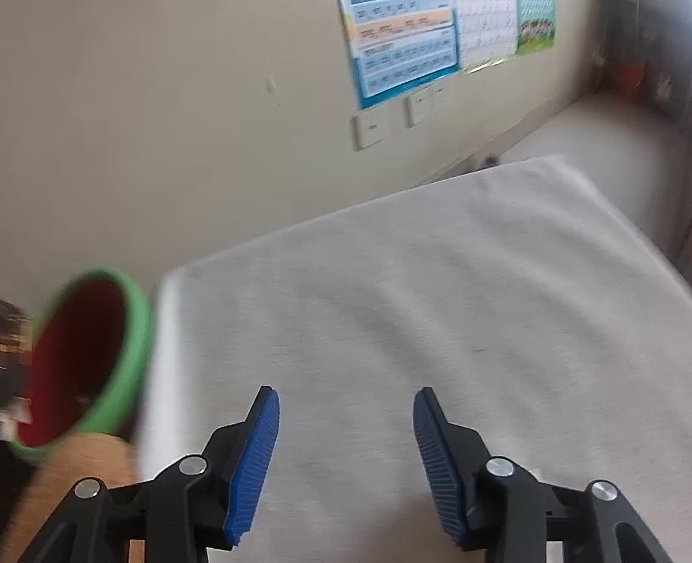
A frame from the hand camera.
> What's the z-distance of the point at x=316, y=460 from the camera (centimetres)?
~24.1 cm
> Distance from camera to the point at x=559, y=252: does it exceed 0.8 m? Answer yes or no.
no
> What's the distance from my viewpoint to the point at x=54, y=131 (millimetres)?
~370 mm
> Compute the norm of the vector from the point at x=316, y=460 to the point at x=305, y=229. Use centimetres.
~25.7 cm
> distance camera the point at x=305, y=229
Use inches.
~16.3 in
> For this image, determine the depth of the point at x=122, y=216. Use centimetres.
~52.2 cm
